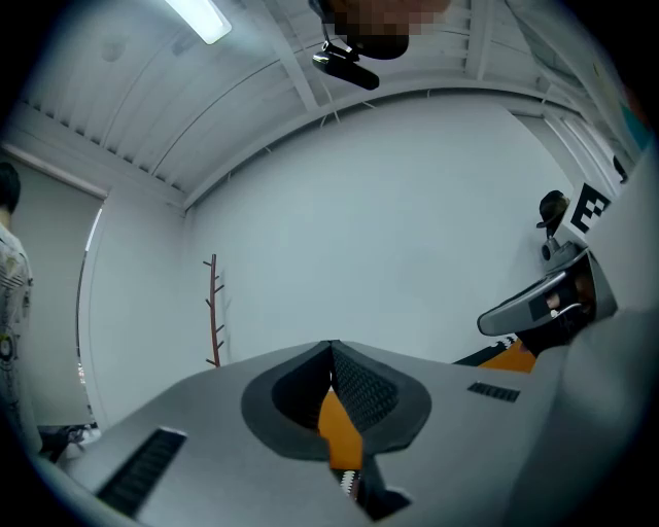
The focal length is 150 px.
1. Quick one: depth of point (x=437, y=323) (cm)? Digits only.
68.8
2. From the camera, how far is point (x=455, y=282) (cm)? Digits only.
70.1
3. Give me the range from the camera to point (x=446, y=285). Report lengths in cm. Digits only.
71.5
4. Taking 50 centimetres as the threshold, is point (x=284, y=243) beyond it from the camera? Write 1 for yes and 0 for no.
1
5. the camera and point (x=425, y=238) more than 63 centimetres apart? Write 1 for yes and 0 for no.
1
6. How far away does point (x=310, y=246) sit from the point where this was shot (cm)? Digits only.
102.3
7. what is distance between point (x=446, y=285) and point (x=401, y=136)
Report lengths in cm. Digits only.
121.1
